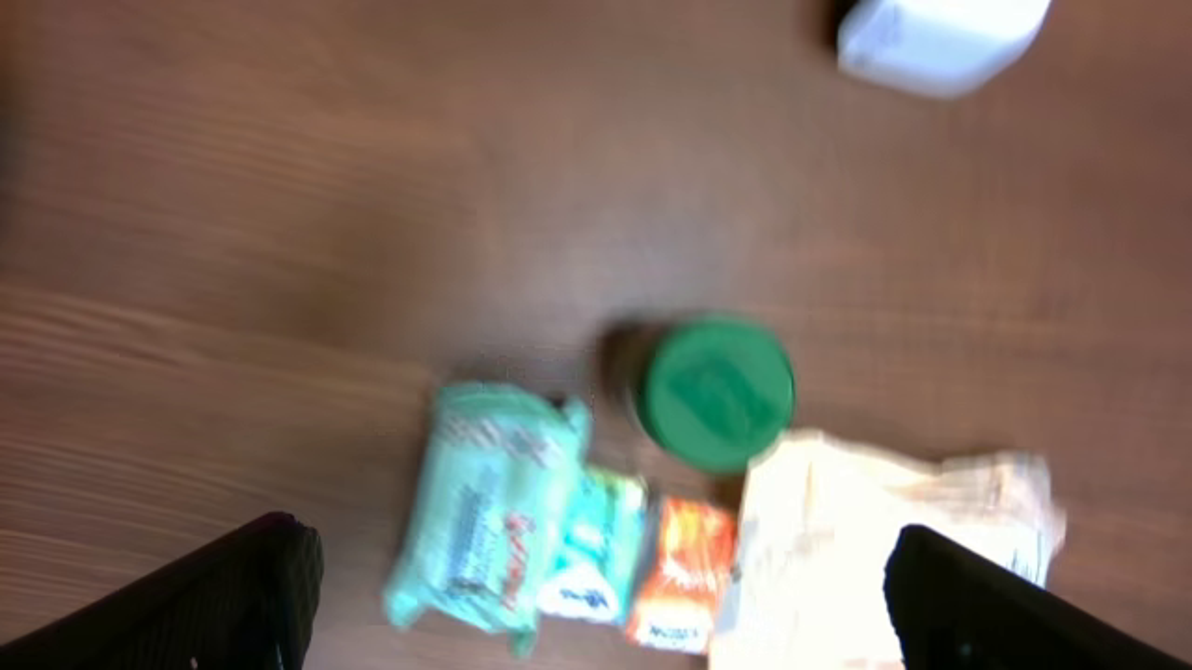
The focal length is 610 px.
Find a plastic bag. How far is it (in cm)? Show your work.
Pixel: (507, 440)
Edges: (458, 619), (520, 389)
Size in the image = √((520 − 458)² + (619 − 389)²) = 238 px
True size ≈ 11.4 cm
Depth = focal length × true size / size in the image = 610 × 11.4 / 238 = 29.2 cm
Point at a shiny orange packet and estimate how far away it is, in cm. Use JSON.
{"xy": [673, 620], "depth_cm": 31.2}
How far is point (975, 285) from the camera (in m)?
0.372
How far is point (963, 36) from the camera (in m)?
0.305
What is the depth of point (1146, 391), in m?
0.397
